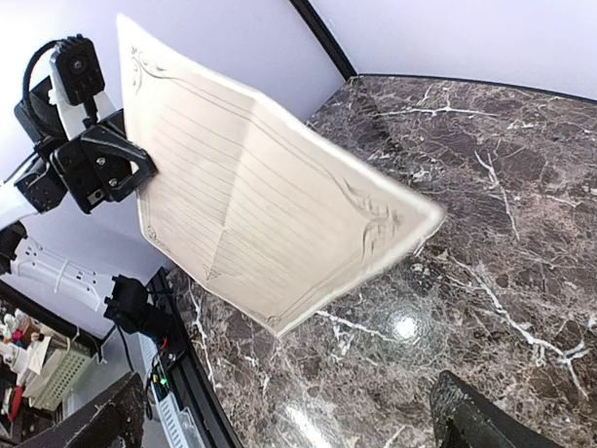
By what amount is the spot at (322, 114) deeper than the spot at (419, 338) in cm?
=> 43.5
By what amount is the spot at (275, 199) deeper than the spot at (249, 96) in cm?
=> 4.0
Checking: how far is the spot at (66, 317) from my camera right now in cm?
=> 68.7
So how far away from us is the spot at (46, 385) in this picture in cm?
=> 65.9
how far the spot at (419, 338) from the spot at (275, 199)
Use cm.
=> 26.8
Say the depth of the spot at (32, 386). Use cm.
=> 63.0
How far from the spot at (66, 317) is the spot at (322, 114) in cm?
=> 82.7
